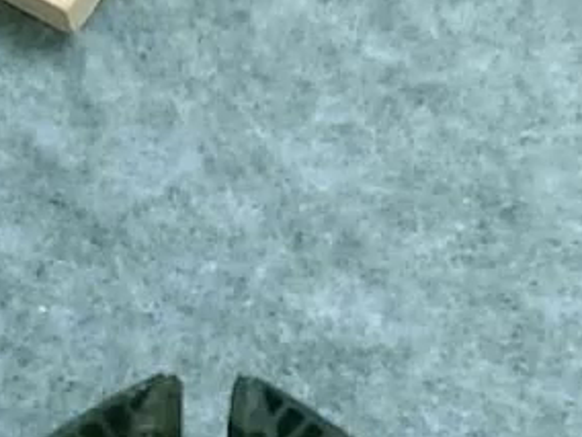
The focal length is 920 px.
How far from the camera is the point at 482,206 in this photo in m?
0.154

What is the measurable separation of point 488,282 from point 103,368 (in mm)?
63

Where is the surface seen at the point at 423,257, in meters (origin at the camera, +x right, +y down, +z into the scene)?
(0.021, 0.006, 0.151)

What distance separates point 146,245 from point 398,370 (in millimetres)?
45

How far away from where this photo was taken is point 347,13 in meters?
0.160

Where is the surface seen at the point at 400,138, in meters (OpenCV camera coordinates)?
(0.018, -0.013, 0.156)

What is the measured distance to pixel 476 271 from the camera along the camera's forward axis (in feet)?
0.496

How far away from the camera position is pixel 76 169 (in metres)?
0.150

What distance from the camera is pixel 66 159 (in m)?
0.150

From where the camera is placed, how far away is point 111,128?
15.2 centimetres

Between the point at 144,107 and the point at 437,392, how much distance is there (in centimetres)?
6.6

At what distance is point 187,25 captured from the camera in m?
0.157

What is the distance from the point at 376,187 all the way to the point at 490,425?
4.2 cm

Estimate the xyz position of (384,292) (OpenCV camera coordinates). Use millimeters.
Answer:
(15, 12, 149)

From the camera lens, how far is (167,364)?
143 millimetres

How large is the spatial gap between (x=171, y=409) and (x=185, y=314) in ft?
0.095

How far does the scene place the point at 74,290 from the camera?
14.4 cm

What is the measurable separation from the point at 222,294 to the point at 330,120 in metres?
0.035
